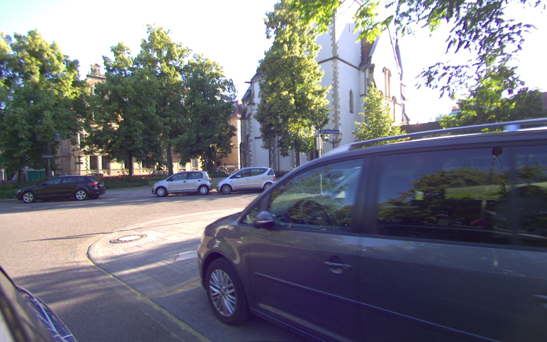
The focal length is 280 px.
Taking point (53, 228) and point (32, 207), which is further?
point (32, 207)

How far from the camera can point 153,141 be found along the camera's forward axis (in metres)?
26.0

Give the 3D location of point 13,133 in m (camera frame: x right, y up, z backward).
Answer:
(-17.96, 2.50, -19.95)

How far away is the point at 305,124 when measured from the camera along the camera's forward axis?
2132 cm

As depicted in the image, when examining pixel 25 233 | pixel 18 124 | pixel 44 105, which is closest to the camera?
pixel 25 233

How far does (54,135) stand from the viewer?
1955cm

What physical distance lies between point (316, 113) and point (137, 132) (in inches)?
583

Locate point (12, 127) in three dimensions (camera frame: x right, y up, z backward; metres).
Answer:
(-16.68, 2.67, -18.43)

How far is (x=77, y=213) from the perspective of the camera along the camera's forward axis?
10.9 metres

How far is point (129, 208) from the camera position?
1194cm

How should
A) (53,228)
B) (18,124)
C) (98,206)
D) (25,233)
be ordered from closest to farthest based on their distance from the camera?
(25,233) → (53,228) → (98,206) → (18,124)

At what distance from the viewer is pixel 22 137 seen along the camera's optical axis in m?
18.0

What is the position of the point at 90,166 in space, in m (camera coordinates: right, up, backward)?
(-31.97, 0.63, -50.80)

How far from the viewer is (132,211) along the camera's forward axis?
36.6 feet

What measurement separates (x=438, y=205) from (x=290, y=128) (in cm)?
1940

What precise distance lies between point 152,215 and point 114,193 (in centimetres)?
1214

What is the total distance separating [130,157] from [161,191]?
429 inches

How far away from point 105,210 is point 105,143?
13251 mm

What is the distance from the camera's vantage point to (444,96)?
9.19 m

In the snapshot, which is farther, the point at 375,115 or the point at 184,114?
the point at 184,114

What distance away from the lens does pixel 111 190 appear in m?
22.3

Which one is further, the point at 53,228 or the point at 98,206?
the point at 98,206

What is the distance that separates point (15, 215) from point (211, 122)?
42.0ft
